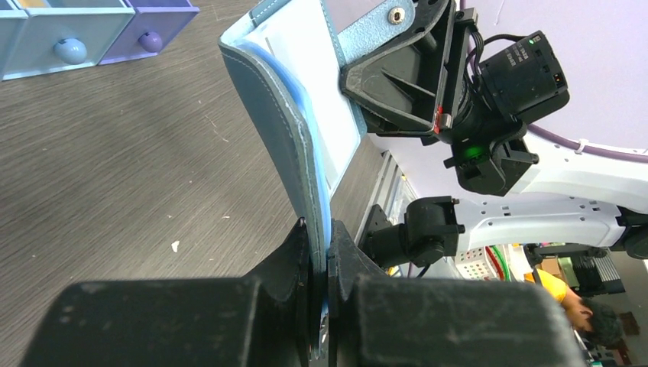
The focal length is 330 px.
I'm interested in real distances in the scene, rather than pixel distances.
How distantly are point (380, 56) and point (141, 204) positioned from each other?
8.94 inches

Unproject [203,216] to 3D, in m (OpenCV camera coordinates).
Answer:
(-0.119, 0.032, 0.325)

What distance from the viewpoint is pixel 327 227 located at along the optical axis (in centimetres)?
10.2

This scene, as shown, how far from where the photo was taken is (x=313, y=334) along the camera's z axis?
94 millimetres

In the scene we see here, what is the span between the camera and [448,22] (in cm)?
23.0

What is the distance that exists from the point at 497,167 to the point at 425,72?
0.150 meters

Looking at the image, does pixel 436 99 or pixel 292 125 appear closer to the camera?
pixel 292 125

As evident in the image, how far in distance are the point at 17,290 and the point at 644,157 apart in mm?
570

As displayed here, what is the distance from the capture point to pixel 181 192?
315 mm

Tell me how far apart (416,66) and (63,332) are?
0.240 m

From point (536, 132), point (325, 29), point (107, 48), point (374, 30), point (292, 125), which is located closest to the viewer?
point (292, 125)

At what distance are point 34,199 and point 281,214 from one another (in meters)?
0.243

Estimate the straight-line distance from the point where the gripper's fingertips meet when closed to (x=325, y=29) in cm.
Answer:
9.9

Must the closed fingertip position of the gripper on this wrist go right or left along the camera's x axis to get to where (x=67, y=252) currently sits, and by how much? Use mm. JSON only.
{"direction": "left", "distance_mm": 175}

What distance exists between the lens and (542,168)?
1.125ft

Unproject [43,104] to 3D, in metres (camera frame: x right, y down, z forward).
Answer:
(-0.213, -0.061, 0.248)

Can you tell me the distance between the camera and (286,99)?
9.7 cm

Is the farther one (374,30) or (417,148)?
(417,148)

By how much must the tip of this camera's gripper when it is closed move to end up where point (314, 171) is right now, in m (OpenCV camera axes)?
(0.000, -0.022, -0.051)

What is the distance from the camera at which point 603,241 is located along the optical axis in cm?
41.5

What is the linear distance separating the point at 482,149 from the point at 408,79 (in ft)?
0.459

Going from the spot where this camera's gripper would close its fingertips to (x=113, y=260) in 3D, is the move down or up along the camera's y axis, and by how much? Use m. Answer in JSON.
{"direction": "down", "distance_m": 0.039}

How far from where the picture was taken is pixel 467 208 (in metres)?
0.469

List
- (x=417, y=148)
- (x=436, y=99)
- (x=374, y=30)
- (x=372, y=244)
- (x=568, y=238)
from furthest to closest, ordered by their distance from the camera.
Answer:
1. (x=417, y=148)
2. (x=372, y=244)
3. (x=568, y=238)
4. (x=436, y=99)
5. (x=374, y=30)

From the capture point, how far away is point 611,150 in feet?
1.183

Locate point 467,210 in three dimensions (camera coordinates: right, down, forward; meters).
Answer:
(0.203, 0.037, 0.466)

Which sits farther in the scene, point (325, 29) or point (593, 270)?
point (593, 270)
